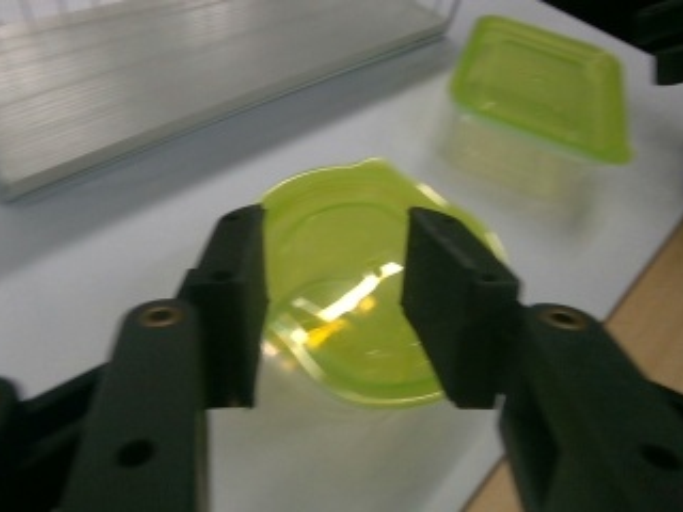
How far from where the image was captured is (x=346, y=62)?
1.182 ft

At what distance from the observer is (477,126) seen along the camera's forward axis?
35.8cm

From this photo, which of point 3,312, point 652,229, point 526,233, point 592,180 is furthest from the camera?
point 592,180

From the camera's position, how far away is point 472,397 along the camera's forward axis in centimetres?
8.9

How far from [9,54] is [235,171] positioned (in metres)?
0.171

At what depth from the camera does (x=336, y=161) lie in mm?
302

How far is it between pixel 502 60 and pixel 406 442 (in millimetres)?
278

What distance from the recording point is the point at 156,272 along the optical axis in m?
0.224

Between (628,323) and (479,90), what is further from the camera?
(479,90)

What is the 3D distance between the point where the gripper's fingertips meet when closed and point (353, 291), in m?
0.077

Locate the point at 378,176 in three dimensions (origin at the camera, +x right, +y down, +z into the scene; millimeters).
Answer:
(15, -33, 192)

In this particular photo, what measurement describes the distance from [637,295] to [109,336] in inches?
11.16

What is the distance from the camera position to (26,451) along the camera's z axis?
60 millimetres

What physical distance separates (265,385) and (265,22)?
0.974 ft

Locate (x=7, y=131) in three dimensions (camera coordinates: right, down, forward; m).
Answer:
(-0.185, -0.069, 0.241)

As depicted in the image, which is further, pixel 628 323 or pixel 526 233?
pixel 526 233

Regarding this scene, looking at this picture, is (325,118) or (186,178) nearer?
(186,178)

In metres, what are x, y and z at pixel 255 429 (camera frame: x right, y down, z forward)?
(-0.036, 0.071, 0.187)

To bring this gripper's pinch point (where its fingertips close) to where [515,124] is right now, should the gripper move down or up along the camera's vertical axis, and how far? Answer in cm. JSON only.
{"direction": "up", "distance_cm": 8.0}

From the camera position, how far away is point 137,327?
0.234ft

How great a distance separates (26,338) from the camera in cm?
19.0

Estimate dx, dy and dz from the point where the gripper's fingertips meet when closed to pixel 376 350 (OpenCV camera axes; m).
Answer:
(0.012, 0.034, 0.063)

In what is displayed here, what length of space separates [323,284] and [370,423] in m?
0.065

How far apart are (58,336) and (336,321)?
0.123 metres

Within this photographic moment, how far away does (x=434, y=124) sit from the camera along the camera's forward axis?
0.350m

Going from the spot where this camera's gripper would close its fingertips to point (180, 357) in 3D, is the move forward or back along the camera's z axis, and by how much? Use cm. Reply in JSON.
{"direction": "back", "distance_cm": 4.7}

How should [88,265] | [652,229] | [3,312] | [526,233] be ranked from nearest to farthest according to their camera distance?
[3,312] → [88,265] → [526,233] → [652,229]
